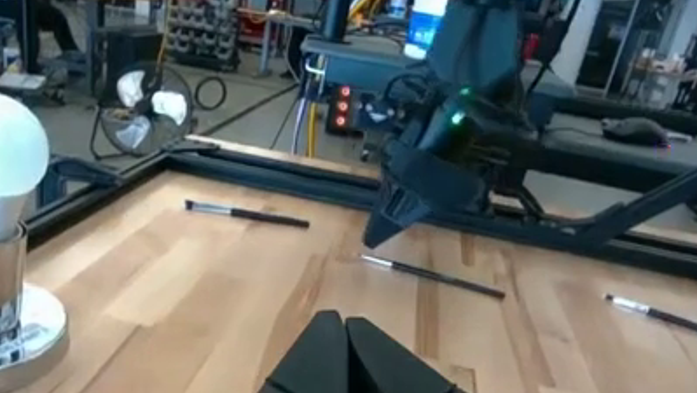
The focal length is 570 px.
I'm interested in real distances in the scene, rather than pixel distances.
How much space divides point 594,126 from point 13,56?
3987 millimetres

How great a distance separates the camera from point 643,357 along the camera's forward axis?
1.507 ft

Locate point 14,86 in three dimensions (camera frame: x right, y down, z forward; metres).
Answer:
(-2.249, -0.745, 3.676)

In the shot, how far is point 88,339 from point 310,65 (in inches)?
29.61

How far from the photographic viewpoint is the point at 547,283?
55.9cm

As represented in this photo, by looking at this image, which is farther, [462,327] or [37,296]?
[462,327]

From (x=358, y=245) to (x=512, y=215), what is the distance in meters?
0.220

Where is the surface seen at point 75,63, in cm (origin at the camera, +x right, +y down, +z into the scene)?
(-197.4, -96.1, 400.4)

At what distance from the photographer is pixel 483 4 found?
41.5 cm

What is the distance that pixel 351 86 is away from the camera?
98.1cm

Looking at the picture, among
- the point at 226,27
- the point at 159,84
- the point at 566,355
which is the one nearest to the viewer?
the point at 566,355

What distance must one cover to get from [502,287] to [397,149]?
0.617 ft

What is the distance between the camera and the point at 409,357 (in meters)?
0.084

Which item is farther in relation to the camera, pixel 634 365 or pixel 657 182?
pixel 657 182

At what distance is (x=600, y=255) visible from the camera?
2.122 feet

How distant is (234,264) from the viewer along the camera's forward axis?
47.9 cm

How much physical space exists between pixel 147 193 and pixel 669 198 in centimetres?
55.7

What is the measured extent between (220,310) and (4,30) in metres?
4.204

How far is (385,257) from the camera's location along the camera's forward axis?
1.796 feet

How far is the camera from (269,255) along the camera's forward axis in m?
0.507

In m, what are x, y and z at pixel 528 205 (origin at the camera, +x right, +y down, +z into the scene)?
(0.211, 0.012, 0.691)

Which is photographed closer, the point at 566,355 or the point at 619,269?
the point at 566,355

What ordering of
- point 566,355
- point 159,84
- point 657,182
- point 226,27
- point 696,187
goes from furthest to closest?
point 226,27 → point 159,84 → point 657,182 → point 696,187 → point 566,355
